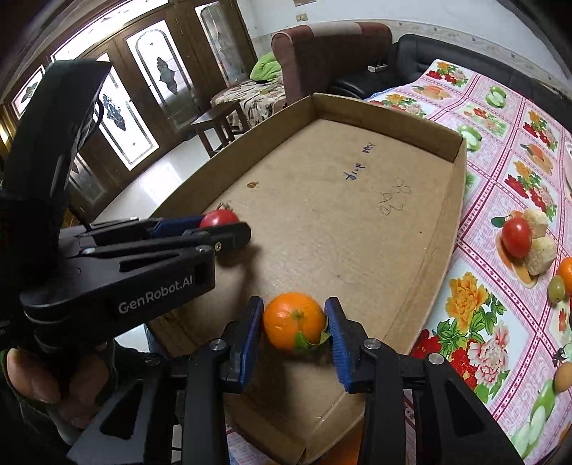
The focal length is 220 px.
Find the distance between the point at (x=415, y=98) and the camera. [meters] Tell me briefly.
The camera is separated from the point at (x=415, y=98) by 0.280 meters.
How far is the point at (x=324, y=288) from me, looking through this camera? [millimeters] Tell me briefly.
Seen from the camera, the point at (x=324, y=288) lies at a depth of 142 millimeters.
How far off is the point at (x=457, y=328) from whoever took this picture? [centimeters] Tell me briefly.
Looking through the camera, the point at (x=457, y=328) is about 11.1 centimeters away.
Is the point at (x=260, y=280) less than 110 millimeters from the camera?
Nope.
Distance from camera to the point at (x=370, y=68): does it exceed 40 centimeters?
Yep.
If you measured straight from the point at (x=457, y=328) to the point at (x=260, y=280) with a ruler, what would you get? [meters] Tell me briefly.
The point at (x=457, y=328) and the point at (x=260, y=280) sit about 0.145 meters from each other.
